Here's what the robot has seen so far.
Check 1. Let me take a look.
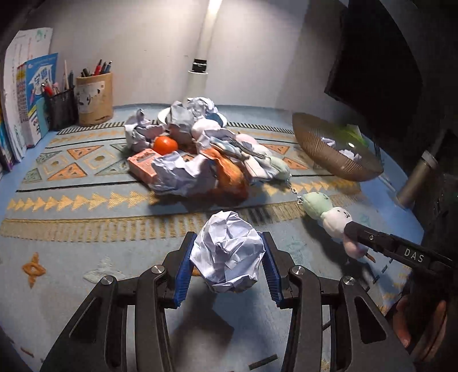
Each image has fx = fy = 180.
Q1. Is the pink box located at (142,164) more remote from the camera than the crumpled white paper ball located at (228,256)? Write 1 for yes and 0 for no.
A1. 1

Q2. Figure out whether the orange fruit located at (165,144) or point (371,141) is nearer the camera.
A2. The orange fruit located at (165,144).

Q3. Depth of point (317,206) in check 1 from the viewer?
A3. 19.5 cm.

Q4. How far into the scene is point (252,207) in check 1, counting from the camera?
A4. 22.3 cm.

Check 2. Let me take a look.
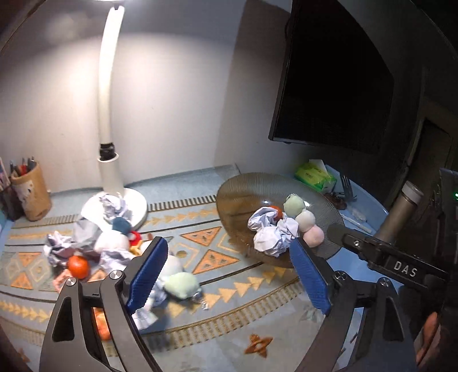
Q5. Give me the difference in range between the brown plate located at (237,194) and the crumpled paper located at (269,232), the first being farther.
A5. 12.3 cm.

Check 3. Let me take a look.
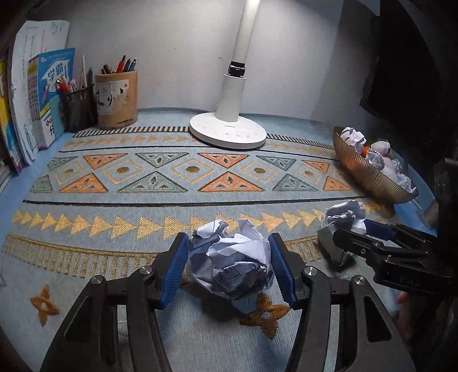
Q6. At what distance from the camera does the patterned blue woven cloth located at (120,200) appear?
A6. 17.4 cm.

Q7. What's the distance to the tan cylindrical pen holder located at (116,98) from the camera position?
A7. 25.7 cm.

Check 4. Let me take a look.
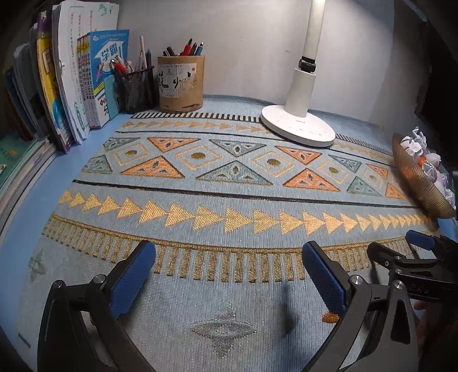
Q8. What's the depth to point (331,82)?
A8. 32.0 cm.

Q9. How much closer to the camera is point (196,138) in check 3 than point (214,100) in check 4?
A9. 6.5 cm.

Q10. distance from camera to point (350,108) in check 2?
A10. 43.3 cm.

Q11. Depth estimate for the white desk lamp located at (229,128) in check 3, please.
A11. 32.6 cm.

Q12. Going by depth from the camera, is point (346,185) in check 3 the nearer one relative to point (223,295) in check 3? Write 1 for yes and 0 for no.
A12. 0

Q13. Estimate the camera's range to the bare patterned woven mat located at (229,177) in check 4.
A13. 20.1 cm.

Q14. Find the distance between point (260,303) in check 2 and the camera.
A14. 22.5 cm.

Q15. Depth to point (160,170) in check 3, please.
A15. 22.5 cm.

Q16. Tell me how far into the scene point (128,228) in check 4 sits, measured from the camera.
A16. 14.3 cm.

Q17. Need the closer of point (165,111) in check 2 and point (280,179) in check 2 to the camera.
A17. Point (165,111) in check 2.

